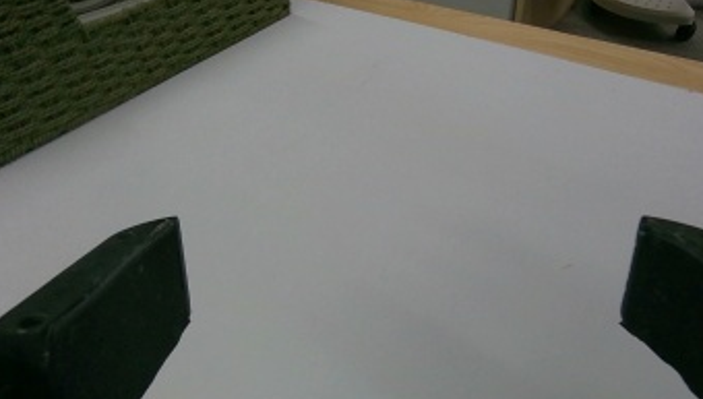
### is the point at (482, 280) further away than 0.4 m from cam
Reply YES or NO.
NO

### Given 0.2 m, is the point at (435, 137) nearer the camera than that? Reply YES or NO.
NO

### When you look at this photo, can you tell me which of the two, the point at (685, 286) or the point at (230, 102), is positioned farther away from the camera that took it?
the point at (230, 102)

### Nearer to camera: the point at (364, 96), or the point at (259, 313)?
the point at (259, 313)

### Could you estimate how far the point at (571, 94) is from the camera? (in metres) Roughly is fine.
around 0.36 m

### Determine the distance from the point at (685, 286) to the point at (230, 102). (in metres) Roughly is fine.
around 0.39 m

